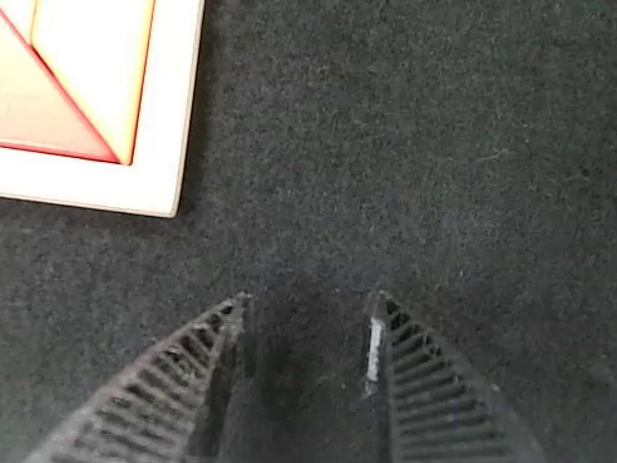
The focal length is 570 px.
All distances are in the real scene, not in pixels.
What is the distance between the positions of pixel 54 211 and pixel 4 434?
0.05m

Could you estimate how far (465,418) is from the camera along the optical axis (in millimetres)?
91

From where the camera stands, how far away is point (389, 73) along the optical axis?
0.14 meters

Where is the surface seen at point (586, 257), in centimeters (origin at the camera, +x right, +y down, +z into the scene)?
(6.9, 0.7, 14.5)

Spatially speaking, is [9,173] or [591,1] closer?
[9,173]

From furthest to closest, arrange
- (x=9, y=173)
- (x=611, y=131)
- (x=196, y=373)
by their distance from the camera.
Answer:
(x=611, y=131) → (x=9, y=173) → (x=196, y=373)

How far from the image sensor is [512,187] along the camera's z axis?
14.4 centimetres

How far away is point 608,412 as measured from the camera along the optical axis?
0.469ft

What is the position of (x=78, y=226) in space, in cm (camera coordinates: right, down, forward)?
(-5.4, -0.1, 13.1)

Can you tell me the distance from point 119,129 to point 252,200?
0.04 m

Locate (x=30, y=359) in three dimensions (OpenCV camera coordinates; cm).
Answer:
(-6.3, 2.9, 12.8)

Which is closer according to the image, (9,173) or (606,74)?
(9,173)

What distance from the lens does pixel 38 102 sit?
128 mm

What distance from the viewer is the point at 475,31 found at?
0.477ft

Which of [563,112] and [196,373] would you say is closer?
[196,373]

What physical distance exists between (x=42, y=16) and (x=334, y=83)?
70mm

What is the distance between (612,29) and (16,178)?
0.15m

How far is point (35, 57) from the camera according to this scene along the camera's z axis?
0.13 metres

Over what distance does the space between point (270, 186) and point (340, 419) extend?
5.8cm

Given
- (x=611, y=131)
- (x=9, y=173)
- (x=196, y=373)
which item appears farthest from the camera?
(x=611, y=131)

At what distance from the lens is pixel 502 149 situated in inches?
5.68

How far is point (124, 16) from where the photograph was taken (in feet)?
0.43

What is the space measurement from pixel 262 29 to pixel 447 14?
1.84 inches
